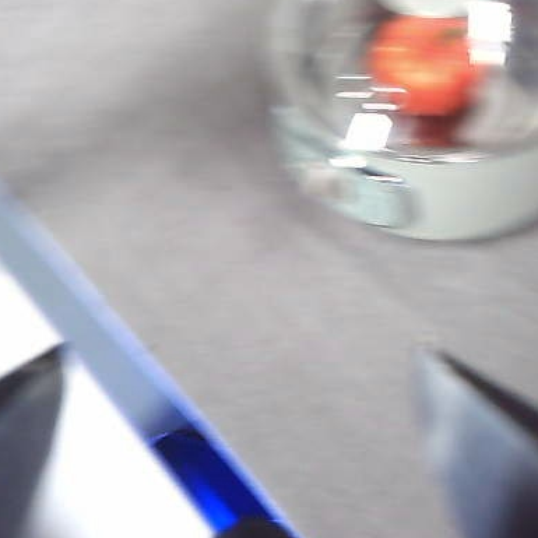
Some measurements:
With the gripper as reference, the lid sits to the right.
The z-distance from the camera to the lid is 0.451 m.
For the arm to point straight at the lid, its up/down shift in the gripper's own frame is 0.047 m up.
